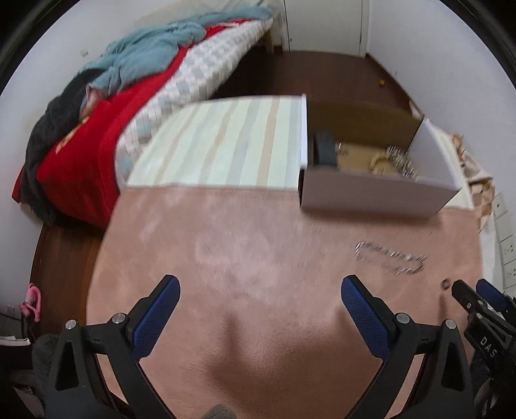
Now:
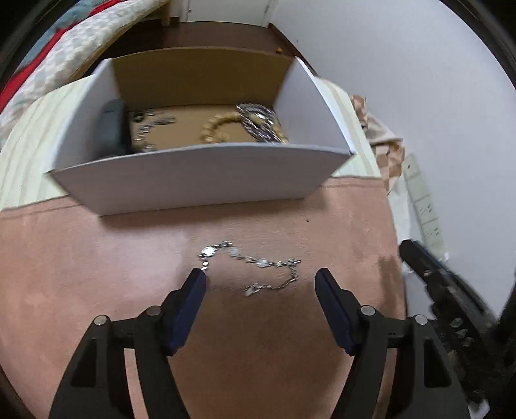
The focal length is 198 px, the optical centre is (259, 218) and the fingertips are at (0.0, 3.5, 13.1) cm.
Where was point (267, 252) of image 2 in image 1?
[407, 250]
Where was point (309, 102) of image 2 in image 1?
[433, 153]
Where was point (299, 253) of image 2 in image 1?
[423, 254]
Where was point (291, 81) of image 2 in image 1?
[420, 135]
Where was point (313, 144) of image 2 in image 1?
[436, 182]
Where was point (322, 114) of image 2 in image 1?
[442, 163]
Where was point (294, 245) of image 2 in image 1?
[420, 248]
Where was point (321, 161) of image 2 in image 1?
[440, 195]
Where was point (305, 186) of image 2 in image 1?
[430, 209]
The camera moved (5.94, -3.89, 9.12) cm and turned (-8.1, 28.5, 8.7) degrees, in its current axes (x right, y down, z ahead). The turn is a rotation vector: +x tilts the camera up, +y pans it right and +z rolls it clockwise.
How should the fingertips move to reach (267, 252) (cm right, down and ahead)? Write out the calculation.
Match in image 1: (407, 250)
Lens distortion: large, but it has little effect on this depth
Corrected for the turn = (407, 250) rotated by (8.1, -28.5, -8.7) degrees = (288, 206)
Parallax in y = 206 - 252 = -46 px
Pixels from centre = 206 - 218 = -12 px
Depth = (focal length * move down - pixels from centre * move ahead) / parallax = (198 * (-3.89) - (-12) * 9.12) / (-46) = (-770.22 - (-109.44)) / (-46) = -660.78 / (-46) = 14.4 cm
Right of the camera = (x - centre x) * depth / focal length = (267 - 259) * 14.4 / 198 = 0.6 cm
Down from the camera = (y - centre y) * depth / focal length = (252 - 218) * 14.4 / 198 = 2.5 cm
Offset = (right, down, depth) - fingertips = (0.6, 2.5, 14.4) - (0.0, 3.5, 13.1) = (0.6, -1.0, 1.3) cm
Between the fingers? no
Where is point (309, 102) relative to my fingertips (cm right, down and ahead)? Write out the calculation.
Match in image 1: (433, 153)
Lens distortion: too large to triangulate
Estimated depth ≈ 14.1 cm
Right of the camera ≈ 4.1 cm
Down from the camera ≈ -9.7 cm
Offset = (right, down, depth) - fingertips = (4.1, -9.7, 14.1) - (0.0, 3.5, 13.1) = (4.1, -13.2, 1.0) cm
Between the fingers? no
